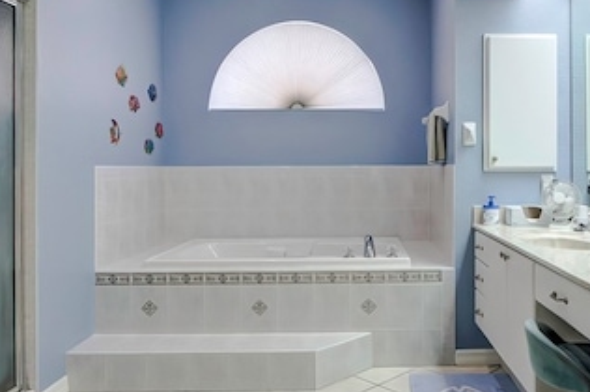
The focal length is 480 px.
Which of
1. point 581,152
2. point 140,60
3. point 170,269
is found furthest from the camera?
point 140,60

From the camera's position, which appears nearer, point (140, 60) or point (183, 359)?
point (183, 359)

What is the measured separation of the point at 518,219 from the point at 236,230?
2303 mm

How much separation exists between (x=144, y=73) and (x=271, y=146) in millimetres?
1105

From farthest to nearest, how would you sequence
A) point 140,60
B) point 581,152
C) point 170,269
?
point 140,60 → point 170,269 → point 581,152

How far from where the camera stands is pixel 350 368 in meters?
2.88

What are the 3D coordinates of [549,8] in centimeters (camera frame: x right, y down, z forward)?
(159, -117, 269)

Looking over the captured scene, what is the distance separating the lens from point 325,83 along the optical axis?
4088 mm

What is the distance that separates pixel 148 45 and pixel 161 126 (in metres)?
0.64

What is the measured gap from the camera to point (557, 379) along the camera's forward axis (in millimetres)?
1436

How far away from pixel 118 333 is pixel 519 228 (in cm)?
248

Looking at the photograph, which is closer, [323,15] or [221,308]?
[221,308]

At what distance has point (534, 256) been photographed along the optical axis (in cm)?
187

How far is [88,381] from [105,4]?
2246 millimetres

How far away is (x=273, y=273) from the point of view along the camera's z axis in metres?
3.07

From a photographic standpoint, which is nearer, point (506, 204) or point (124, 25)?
point (506, 204)

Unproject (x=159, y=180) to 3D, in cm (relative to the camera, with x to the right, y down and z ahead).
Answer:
(-104, -15, 415)

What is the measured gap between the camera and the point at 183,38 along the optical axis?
4167 mm

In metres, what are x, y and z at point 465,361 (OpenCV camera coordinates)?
(1.07, 1.02, 2.91)

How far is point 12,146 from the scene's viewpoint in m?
2.65

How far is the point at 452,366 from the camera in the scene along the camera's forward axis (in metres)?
2.92

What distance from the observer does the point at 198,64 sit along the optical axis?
4172 mm

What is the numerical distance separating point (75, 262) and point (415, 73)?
9.13 ft
